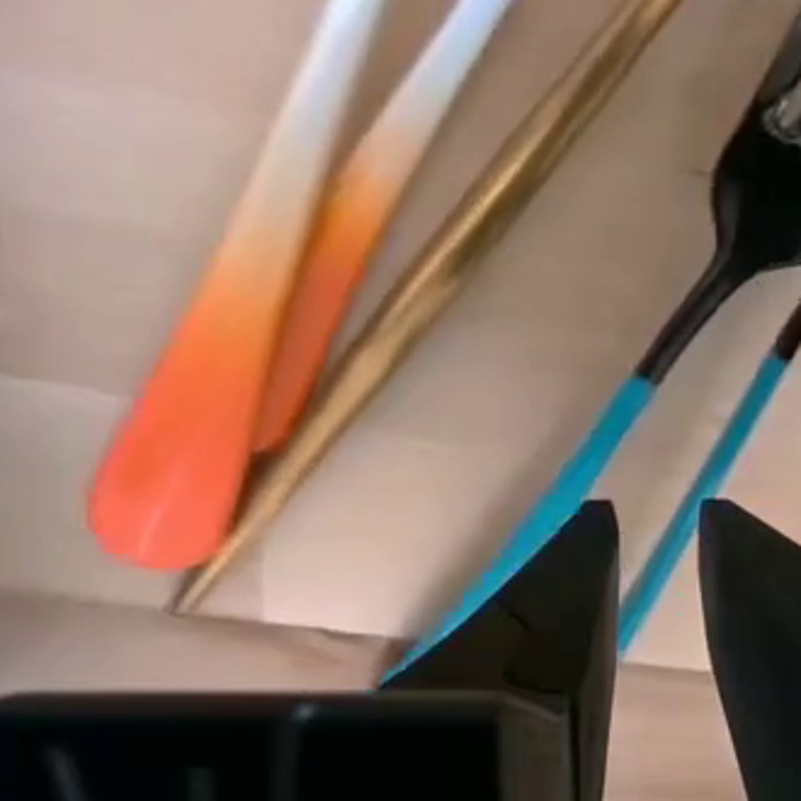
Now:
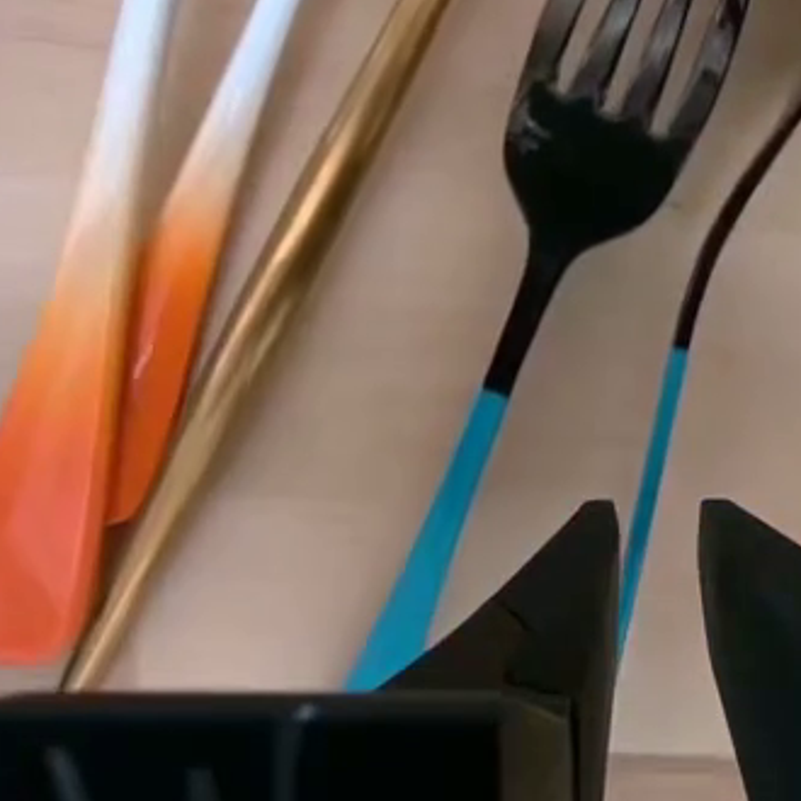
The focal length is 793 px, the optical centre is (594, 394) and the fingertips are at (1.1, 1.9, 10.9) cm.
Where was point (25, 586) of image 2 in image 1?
[166, 506]
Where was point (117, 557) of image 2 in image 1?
[258, 479]
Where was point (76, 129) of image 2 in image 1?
[264, 78]
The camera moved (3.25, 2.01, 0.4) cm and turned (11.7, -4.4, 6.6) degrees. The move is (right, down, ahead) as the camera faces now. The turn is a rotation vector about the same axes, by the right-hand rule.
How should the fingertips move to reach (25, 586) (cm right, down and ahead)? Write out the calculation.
Match in image 1: (166, 506)
Lens distortion: small
With the camera's turn undone = (166, 506) rotated by (-11.7, 4.4, -6.6) degrees = (245, 718)
Parallax in x = 245 - 25 = 220 px
Pixels from centre = 245 - 594 = -349 px
Depth = (focal length * move right - pixels from centre * move ahead) / parallax = (793 * 3.25 - (-349) * 0.4) / 220 = (2577.25 - (-139.6)) / 220 = 2716.85 / 220 = 12.3 cm
Right of the camera = (x - centre x) * depth / focal length = (25 - 594) * 12.3 / 793 = -8.8 cm
Down from the camera = (y - centre y) * depth / focal length = (586 - 394) * 12.3 / 793 = 3.0 cm
From the fingertips = (right, down, depth) - fingertips = (-8.8, 3.0, 12.3) - (1.1, 1.9, 10.9) = (-9.9, 1.1, 1.4) cm
Would the fingertips close on that exact spot? no
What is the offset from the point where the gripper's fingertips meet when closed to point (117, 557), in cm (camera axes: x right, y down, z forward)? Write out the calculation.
Match in image 1: (258, 479)
Lens distortion: small
With the camera's turn undone = (258, 479) rotated by (-11.7, 4.4, -6.6) degrees = (335, 680)
Parallax in x = 335 - 117 = 218 px
Pixels from centre = 335 - 594 = -259 px
Depth = (focal length * move right - pixels from centre * move ahead) / parallax = (793 * 3.25 - (-259) * 0.4) / 218 = (2577.25 - (-103.6)) / 218 = 2680.85 / 218 = 12.3 cm
Right of the camera = (x - centre x) * depth / focal length = (117 - 594) * 12.3 / 793 = -7.4 cm
Down from the camera = (y - centre y) * depth / focal length = (557 - 394) * 12.3 / 793 = 2.5 cm
From the fingertips = (right, down, depth) - fingertips = (-7.4, 2.5, 12.3) - (1.1, 1.9, 10.9) = (-8.5, 0.6, 1.4) cm
Would the fingertips close on that exact spot? no
